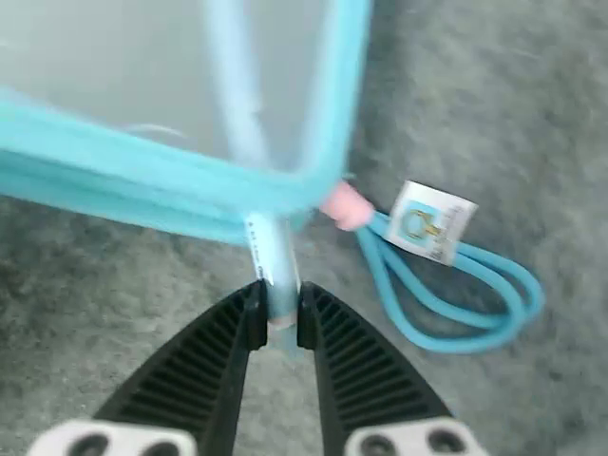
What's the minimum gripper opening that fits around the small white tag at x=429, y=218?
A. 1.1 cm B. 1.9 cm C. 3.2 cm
C
